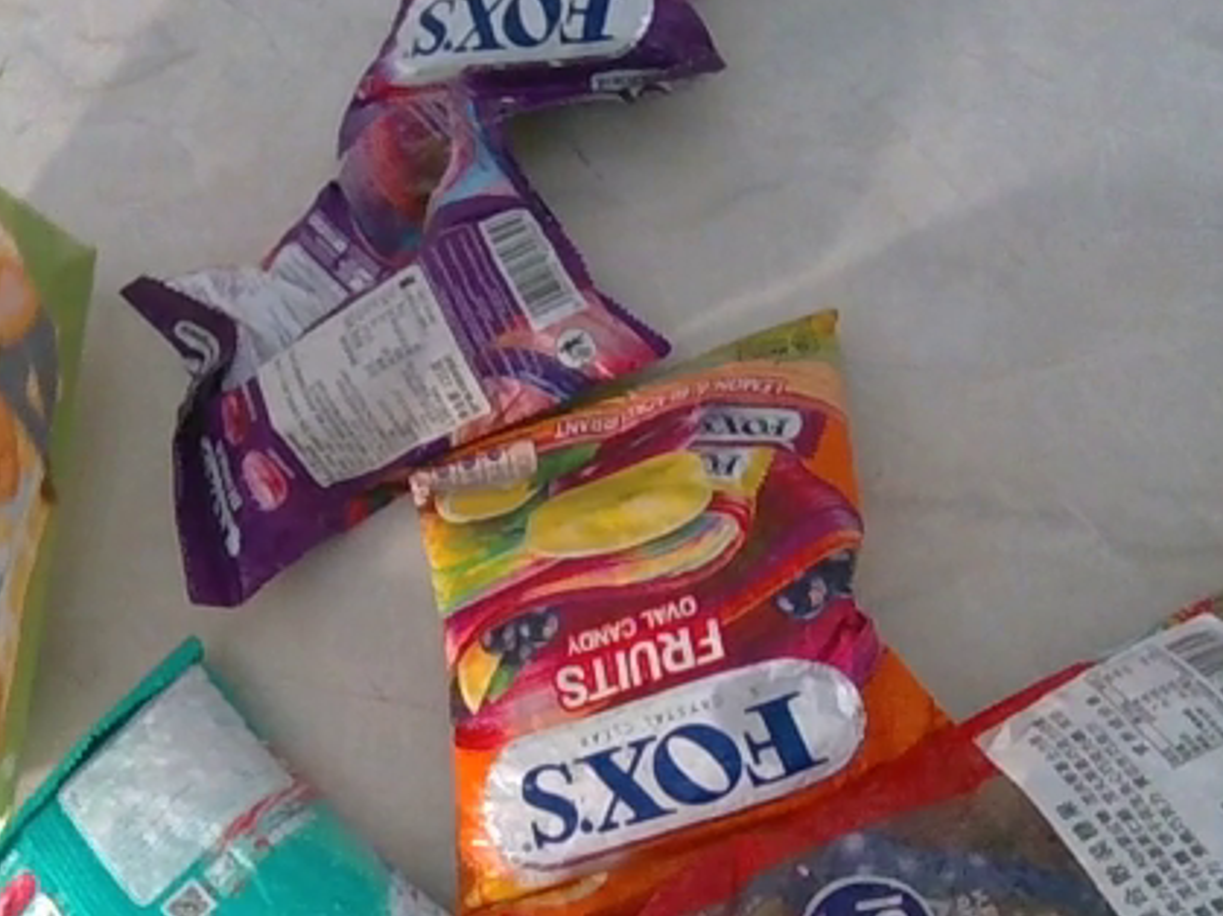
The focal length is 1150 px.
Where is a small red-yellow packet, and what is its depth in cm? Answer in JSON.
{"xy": [675, 675], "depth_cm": 27.9}
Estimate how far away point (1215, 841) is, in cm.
22.4
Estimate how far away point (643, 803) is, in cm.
28.0
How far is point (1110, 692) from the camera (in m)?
0.25
